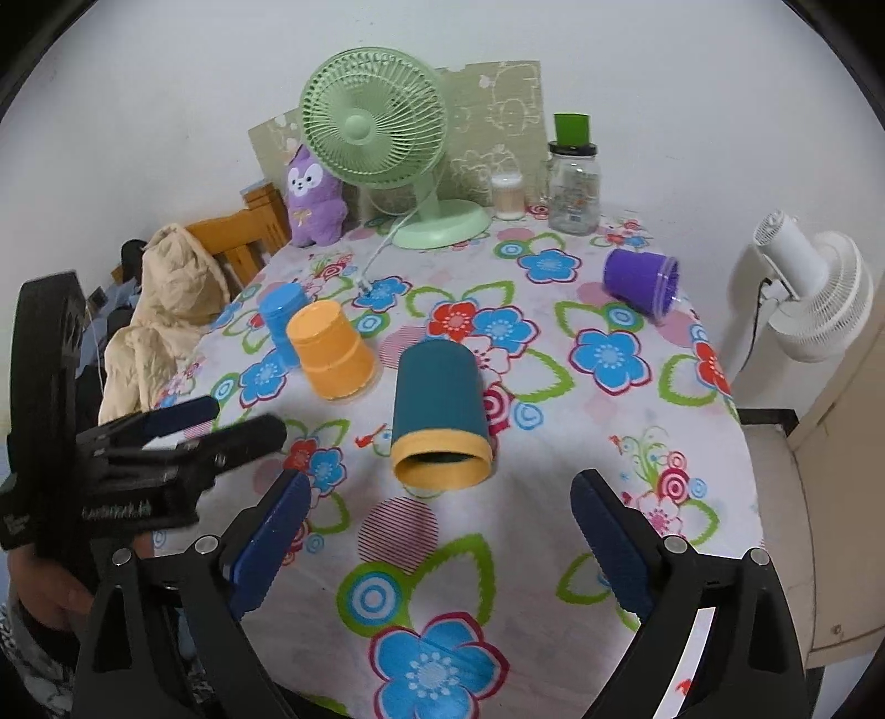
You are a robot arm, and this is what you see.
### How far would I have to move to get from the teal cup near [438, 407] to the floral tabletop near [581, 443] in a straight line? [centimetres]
11.6

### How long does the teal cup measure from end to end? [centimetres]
11.7

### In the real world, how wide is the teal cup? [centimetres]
6.3

